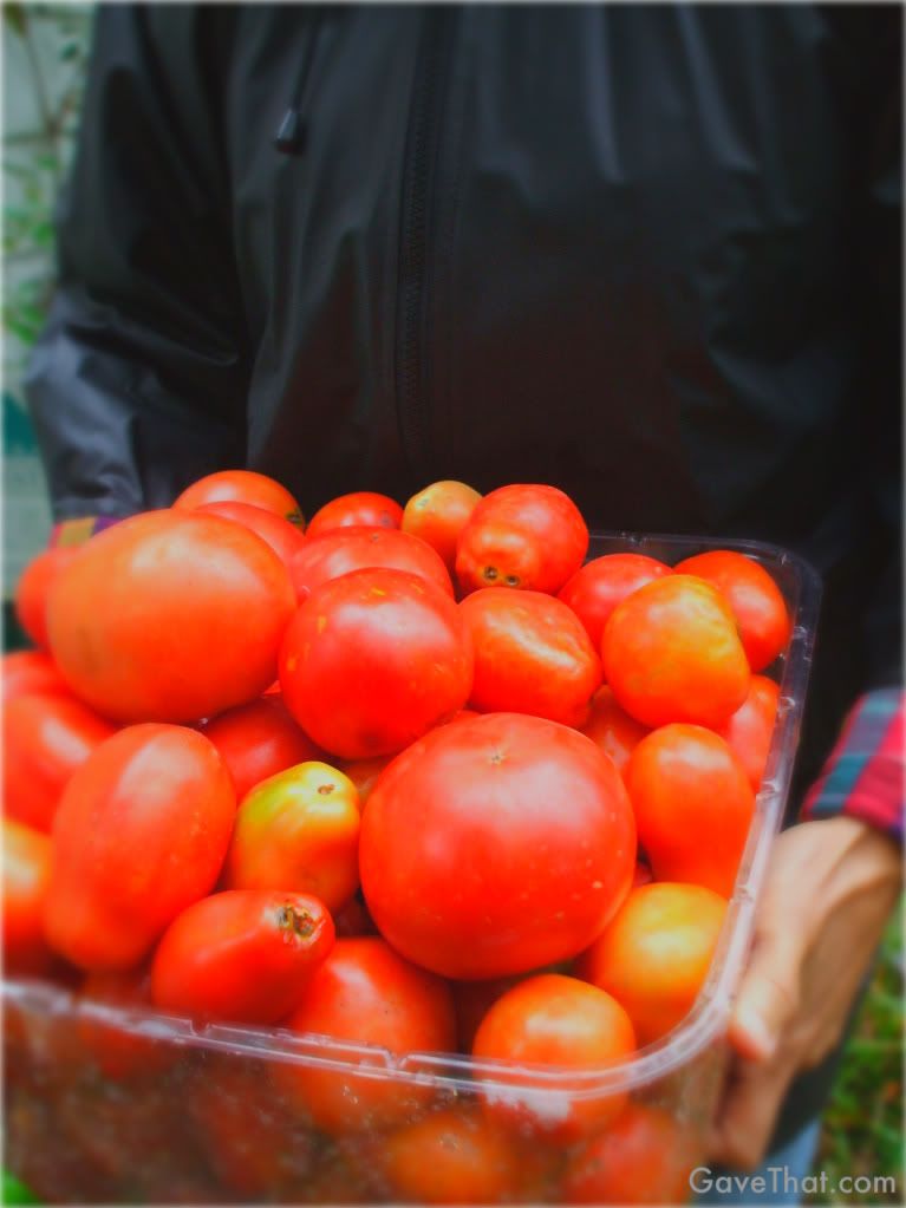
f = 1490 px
Side to side, the width of the tomato near column 496, row 846 is about 82 millimeters.
